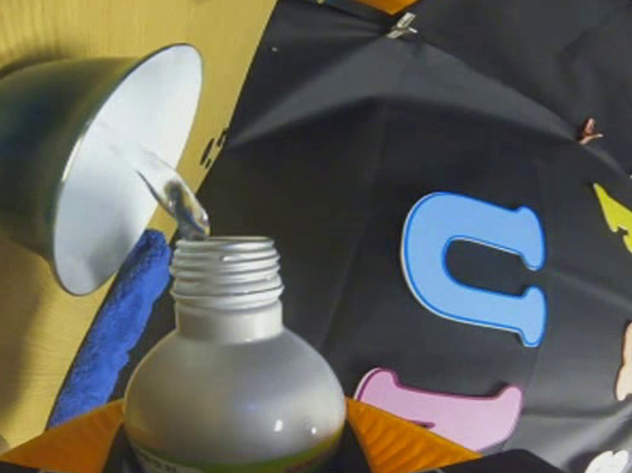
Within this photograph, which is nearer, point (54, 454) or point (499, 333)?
point (54, 454)

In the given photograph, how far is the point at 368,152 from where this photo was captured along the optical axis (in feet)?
2.038

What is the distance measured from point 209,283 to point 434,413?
1.790 ft

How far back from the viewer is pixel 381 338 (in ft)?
1.827

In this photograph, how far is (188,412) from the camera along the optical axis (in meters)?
0.079

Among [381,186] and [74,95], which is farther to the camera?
[381,186]

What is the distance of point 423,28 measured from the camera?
57.0 cm

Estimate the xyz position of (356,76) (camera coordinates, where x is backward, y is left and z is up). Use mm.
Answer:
(-601, -83, 315)

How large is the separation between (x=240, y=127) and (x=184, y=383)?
613mm

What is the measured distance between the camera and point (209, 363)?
87 millimetres

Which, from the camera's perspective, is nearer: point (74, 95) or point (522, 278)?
point (74, 95)

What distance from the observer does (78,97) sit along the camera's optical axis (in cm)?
6.5

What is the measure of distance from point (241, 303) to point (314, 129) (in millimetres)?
580

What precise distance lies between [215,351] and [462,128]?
628 mm

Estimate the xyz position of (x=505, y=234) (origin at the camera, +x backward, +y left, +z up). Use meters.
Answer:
(-0.614, -0.342, 0.009)

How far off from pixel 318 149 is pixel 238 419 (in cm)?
59.4

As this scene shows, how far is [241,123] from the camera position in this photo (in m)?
0.629

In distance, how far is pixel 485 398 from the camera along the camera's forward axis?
1.726 ft

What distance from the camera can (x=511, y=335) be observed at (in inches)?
23.14

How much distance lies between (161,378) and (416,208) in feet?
1.901

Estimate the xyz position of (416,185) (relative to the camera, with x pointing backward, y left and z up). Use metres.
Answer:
(-0.619, -0.173, 0.098)
